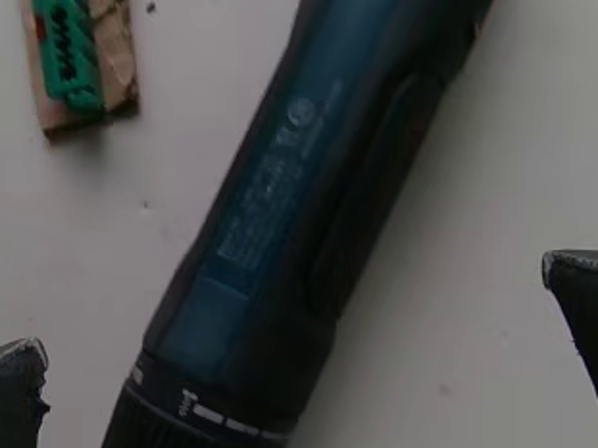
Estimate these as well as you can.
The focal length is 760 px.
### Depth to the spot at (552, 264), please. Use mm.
Maybe 105 mm.

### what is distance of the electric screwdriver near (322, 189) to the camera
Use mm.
150 mm.

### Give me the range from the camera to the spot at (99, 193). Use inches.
Depth: 7.1 in.

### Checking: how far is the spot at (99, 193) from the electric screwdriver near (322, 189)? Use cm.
6.2 cm or so.

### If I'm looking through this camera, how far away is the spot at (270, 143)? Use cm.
Somewhere near 15.2 cm.

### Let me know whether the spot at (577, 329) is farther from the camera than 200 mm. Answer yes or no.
no

